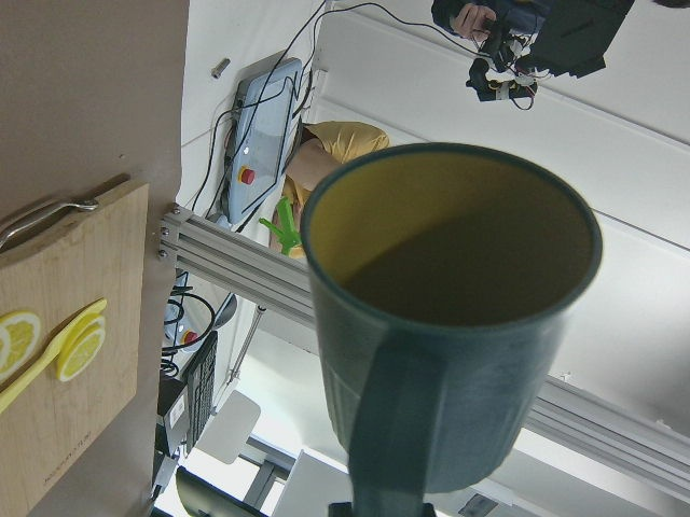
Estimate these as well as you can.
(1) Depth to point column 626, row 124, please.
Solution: ~215.3 cm
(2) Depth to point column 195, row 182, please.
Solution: ~83.5 cm
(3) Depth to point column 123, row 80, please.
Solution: ~40.1 cm
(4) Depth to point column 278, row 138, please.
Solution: ~105.0 cm
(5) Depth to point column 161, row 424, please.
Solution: ~102.6 cm
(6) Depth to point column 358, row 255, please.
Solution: ~17.9 cm
